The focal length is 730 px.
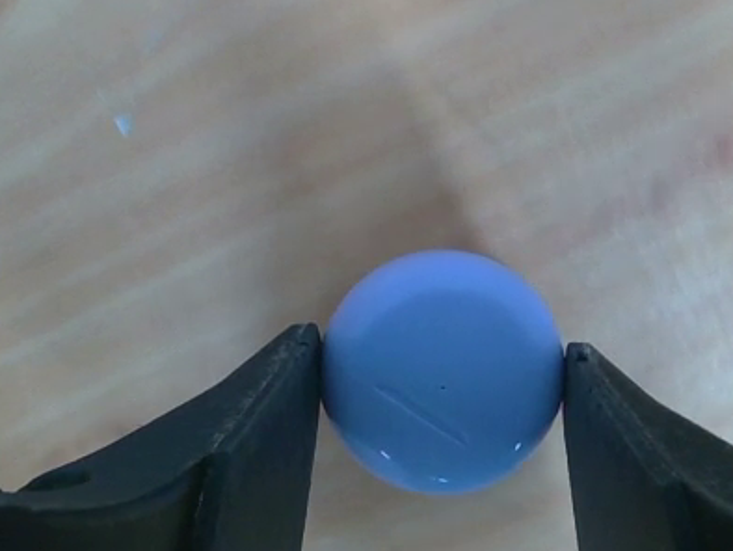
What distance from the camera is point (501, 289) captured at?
134 millimetres

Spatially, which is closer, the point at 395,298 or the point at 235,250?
the point at 395,298

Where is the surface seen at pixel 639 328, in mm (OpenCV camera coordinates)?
(60, 12, 154)

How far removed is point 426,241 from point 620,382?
0.055 metres

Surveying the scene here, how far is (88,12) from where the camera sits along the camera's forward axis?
15.2 centimetres

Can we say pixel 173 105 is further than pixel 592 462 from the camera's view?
Yes

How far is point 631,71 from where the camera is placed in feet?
0.477

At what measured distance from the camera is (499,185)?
0.151 metres

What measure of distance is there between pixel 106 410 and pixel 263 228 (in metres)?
0.054

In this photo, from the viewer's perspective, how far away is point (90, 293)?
0.162 m

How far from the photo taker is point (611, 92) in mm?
146

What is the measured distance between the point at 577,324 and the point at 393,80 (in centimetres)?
6.5

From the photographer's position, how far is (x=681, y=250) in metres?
0.151

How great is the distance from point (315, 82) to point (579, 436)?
0.285ft

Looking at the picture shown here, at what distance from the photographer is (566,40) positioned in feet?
0.476

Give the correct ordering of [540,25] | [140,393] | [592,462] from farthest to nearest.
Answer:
[140,393]
[540,25]
[592,462]

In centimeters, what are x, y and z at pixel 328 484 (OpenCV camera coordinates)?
(-0.8, 4.7, 16.6)

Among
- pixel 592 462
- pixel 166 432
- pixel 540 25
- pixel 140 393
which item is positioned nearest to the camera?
pixel 166 432

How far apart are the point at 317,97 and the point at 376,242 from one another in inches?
1.28

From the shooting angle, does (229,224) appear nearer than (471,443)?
No

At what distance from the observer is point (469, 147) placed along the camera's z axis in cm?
15.1

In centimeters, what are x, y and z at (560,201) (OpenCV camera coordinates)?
(4.1, -1.6, 15.1)

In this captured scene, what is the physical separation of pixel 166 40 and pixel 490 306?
0.085m
